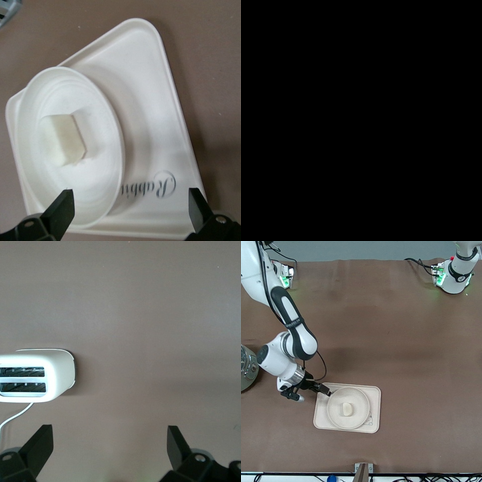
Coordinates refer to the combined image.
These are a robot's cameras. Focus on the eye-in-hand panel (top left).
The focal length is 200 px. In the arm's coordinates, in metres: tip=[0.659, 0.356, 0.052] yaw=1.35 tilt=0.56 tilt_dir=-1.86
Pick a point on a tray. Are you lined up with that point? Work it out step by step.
Tray: at (153, 111)
Going straight down, the gripper lands at: (158, 174)
Error right in the image ~ -0.004 m
Error up in the image ~ 0.067 m
Image right, in the arm's axes = (cos(yaw), sin(yaw)) = (cos(1.35), sin(1.35)) = (0.219, 0.976)
Image up, in the arm's axes = (-sin(yaw), cos(yaw)) = (-0.976, 0.219)
Move = error right * image right + error up * image up = -0.004 * (0.219, 0.976) + 0.067 * (-0.976, 0.219) = (-0.066, 0.011) m
New position = tip + move = (0.659, 0.356) + (-0.066, 0.011) = (0.593, 0.367) m
Distance to move = sqrt((-0.066)**2 + 0.011**2) = 0.067 m
Lined up (within 0.02 m)? 0.067 >= 0.02, so no
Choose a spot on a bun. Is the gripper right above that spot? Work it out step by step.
Bun: at (63, 140)
Going straight down, the gripper lands at: (158, 174)
Error right in the image ~ -0.103 m
Error up in the image ~ 0.033 m
Image right, in the arm's axes = (cos(yaw), sin(yaw)) = (cos(1.35), sin(1.35)) = (0.219, 0.976)
Image up, in the arm's axes = (-sin(yaw), cos(yaw)) = (-0.976, 0.219)
Move = error right * image right + error up * image up = -0.103 * (0.219, 0.976) + 0.033 * (-0.976, 0.219) = (-0.055, -0.093) m
New position = tip + move = (0.659, 0.356) + (-0.055, -0.093) = (0.604, 0.263) m
Distance to move = sqrt((-0.055)**2 + (-0.093)**2) = 0.108 m
Lined up (within 0.02 m)? 0.108 >= 0.02, so no
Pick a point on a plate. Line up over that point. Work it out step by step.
Plate: at (98, 130)
Going straight down, the gripper lands at: (158, 174)
Error right in the image ~ -0.080 m
Error up in the image ~ 0.042 m
Image right, in the arm's axes = (cos(yaw), sin(yaw)) = (cos(1.35), sin(1.35)) = (0.219, 0.976)
Image up, in the arm's axes = (-sin(yaw), cos(yaw)) = (-0.976, 0.219)
Move = error right * image right + error up * image up = -0.080 * (0.219, 0.976) + 0.042 * (-0.976, 0.219) = (-0.059, -0.069) m
New position = tip + move = (0.659, 0.356) + (-0.059, -0.069) = (0.600, 0.287) m
Distance to move = sqrt((-0.059)**2 + (-0.069)**2) = 0.091 m
Lined up before moving (within 0.02 m)? 0.091 >= 0.02, so no
